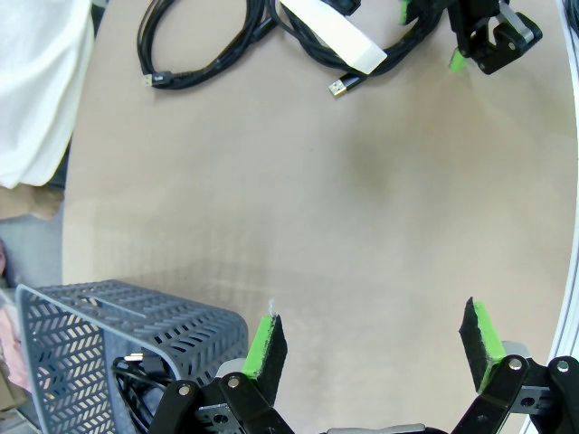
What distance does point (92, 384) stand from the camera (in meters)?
0.334

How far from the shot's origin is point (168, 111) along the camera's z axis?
1.078 feet

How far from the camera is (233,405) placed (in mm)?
81

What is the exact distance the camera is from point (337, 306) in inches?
11.09

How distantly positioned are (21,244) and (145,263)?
230.1 centimetres

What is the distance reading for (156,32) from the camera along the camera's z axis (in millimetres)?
335

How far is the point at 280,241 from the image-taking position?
0.295 m

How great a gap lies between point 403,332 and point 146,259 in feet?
0.901

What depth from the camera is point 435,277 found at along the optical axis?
0.258 meters

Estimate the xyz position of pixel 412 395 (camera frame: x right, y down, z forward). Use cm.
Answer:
(11.4, 16.2, 26.3)

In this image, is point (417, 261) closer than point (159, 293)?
Yes

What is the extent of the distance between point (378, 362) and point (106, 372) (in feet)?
1.135

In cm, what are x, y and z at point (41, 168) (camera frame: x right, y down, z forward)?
(-37.7, -8.1, 39.0)

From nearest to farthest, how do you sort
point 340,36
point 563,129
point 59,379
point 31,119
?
1. point 340,36
2. point 563,129
3. point 59,379
4. point 31,119

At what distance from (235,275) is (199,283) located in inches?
1.69

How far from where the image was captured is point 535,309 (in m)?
0.231

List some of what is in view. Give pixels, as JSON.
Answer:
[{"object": "black cable", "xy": [137, 381]}]

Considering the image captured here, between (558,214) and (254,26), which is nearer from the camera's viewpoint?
(558,214)
